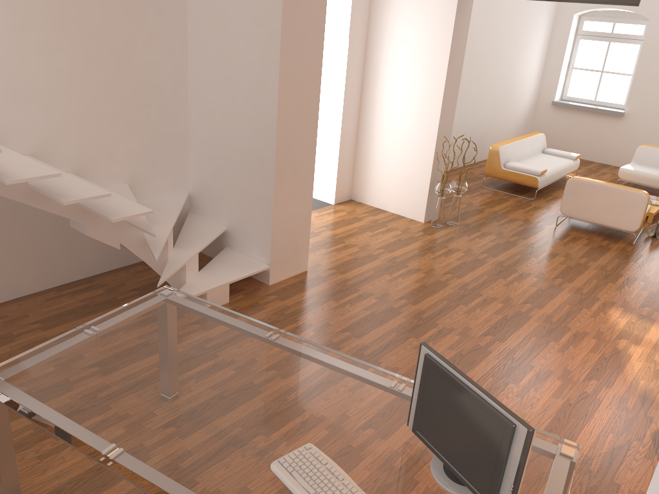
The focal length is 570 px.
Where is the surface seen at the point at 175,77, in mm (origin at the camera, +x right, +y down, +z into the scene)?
(-1334, -1468, 4941)

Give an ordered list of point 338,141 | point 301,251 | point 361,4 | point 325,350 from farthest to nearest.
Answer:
point 338,141 → point 361,4 → point 301,251 → point 325,350

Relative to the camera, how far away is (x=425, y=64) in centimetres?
639

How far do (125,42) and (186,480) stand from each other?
12.1 ft

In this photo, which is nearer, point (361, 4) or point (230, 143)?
point (230, 143)

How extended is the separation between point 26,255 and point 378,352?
2801 millimetres

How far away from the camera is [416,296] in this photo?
504cm

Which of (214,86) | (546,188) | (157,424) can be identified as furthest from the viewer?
(546,188)

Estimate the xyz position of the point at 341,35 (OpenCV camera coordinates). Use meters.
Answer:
(0.14, -2.44, 6.58)

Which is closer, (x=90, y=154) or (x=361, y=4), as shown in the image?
(x=90, y=154)

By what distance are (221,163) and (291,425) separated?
10.6 feet

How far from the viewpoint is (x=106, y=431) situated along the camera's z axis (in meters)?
2.13

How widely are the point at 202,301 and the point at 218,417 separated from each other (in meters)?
0.97

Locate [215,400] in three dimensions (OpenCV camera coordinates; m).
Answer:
(-0.47, 0.63, 2.34)

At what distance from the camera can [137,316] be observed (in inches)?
114

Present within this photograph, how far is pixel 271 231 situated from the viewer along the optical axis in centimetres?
483

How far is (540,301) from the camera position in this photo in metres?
5.16

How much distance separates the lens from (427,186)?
6747 mm

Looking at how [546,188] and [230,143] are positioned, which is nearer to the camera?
[230,143]

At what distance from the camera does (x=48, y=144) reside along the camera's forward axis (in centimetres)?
428

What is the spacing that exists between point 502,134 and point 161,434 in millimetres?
9817

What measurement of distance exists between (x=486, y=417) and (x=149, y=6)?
4170mm

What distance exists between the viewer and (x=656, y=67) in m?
10.1
